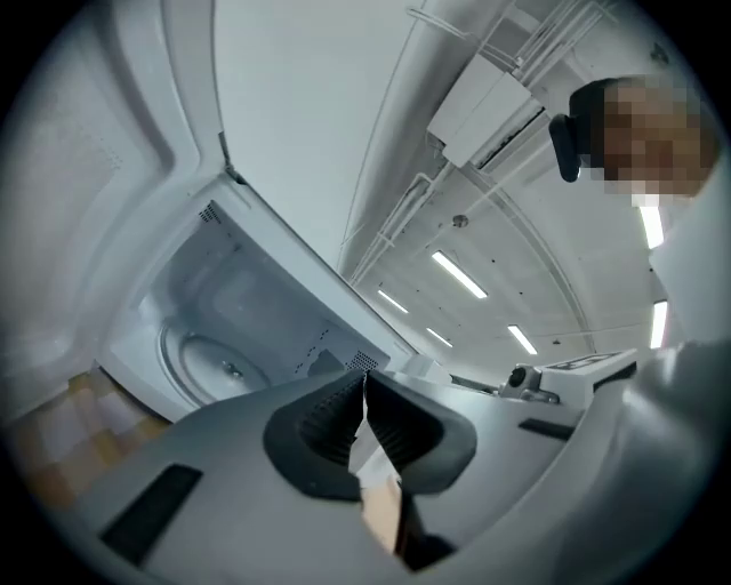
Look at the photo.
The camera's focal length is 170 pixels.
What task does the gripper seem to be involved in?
Opening or closing a microwave
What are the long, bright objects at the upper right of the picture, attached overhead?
Ceiling lights
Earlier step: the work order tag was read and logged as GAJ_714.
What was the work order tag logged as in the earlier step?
GAJ_714
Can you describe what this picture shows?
A fisheye view from a gripper with black fingers shows an open, empty-looking white microwave on the left, a white ceiling with lit lamps, and a person with a blurred face at the upper right.
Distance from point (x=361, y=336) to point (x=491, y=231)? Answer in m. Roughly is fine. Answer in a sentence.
It comes to 3.3 m.
